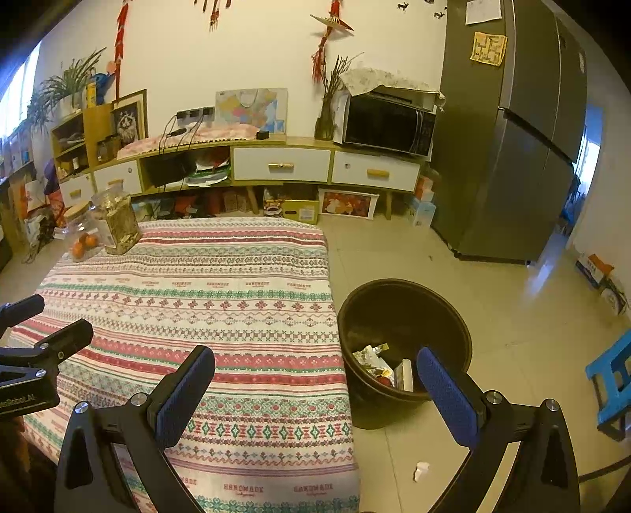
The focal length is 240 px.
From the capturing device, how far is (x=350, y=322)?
493 millimetres

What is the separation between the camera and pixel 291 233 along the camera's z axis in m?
0.53

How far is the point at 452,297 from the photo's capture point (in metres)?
0.90

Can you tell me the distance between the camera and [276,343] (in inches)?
12.40

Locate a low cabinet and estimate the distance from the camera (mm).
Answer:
(282, 165), 1068 mm

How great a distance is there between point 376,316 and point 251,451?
39.8 cm

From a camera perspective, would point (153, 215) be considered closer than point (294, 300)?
No

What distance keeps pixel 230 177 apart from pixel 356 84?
741 millimetres

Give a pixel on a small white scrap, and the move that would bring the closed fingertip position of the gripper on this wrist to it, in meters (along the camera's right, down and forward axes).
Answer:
(421, 470), offset (0.249, 0.427, 0.275)

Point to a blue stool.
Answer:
(613, 378)

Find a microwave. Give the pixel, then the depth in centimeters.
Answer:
(388, 122), 92.0 centimeters

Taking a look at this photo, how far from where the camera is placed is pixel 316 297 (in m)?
0.40

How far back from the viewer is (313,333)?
0.34 m

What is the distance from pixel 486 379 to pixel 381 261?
64.9cm

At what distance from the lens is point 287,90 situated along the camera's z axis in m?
1.03

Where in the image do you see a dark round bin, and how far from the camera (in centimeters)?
(406, 315), 51.7 centimeters

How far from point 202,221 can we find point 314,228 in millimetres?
279

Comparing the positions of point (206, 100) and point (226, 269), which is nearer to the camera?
point (226, 269)

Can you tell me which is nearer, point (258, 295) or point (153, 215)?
point (258, 295)

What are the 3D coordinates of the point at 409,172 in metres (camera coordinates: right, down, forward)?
(0.490, -0.556, 1.131)

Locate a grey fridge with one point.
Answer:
[509, 150]

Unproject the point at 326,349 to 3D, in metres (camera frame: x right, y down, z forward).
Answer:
(0.013, 0.098, 0.322)

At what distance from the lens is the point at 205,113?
1.03 m
